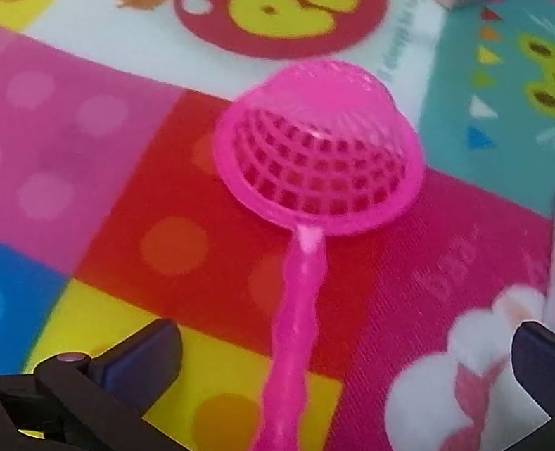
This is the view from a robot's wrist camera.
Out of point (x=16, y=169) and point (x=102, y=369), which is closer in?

It's point (x=102, y=369).

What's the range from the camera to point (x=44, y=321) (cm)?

16.7 centimeters, roughly.

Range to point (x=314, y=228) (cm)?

Close to 18.7 centimeters.

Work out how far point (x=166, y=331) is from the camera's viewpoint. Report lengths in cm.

Somewhere near 13.9 centimeters.

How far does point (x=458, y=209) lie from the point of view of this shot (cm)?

Roughly 20.1 centimeters.

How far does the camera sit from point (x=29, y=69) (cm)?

It's roughly 22.5 centimeters from the lens.

